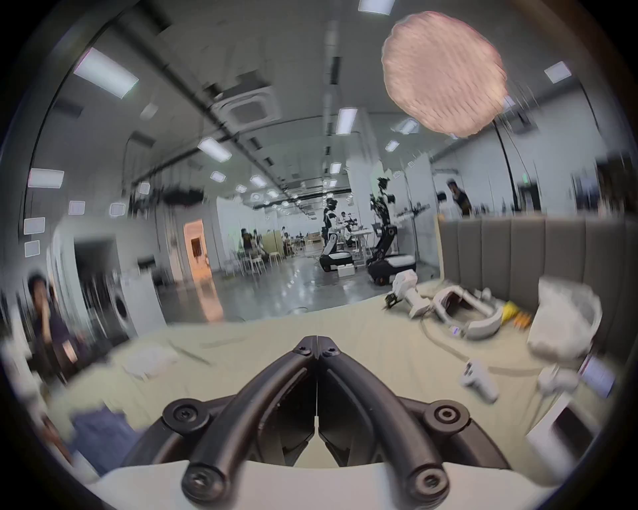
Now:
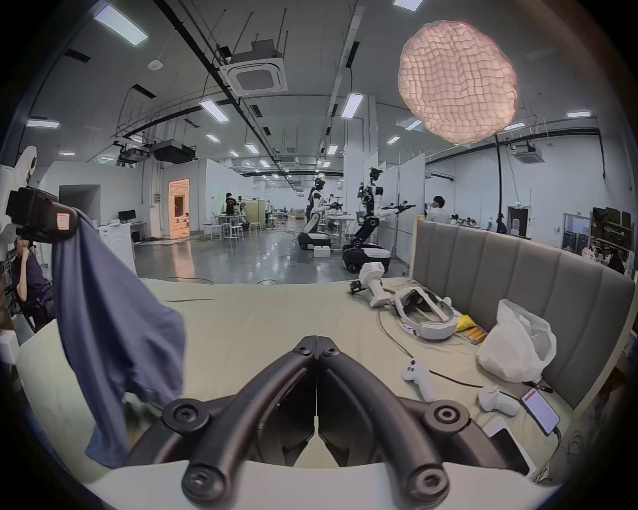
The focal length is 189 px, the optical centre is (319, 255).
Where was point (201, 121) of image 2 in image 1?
[204, 161]
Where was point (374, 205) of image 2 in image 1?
[389, 213]
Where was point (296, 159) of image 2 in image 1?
[302, 183]
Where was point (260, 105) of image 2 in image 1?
[257, 136]
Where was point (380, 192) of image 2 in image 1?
[392, 200]
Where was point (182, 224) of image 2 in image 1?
[203, 265]
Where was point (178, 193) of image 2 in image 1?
[194, 235]
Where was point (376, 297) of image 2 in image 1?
[416, 306]
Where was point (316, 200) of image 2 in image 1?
[332, 220]
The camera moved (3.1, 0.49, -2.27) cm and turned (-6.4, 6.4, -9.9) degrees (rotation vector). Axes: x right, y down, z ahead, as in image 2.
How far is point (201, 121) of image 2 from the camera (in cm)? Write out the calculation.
Same point in image 1: (204, 161)
Lens distortion: too large to triangulate
Estimated depth ≈ 451.1 cm
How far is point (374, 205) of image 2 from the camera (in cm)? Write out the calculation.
Same point in image 1: (389, 213)
Lens distortion: small
With the camera's turn undone = (389, 213) rotated by (6.4, -6.4, 9.9) degrees = (375, 203)
Shift in y = 203 - 205 = -2 px, too small to triangulate
Estimated depth ≈ 240.1 cm
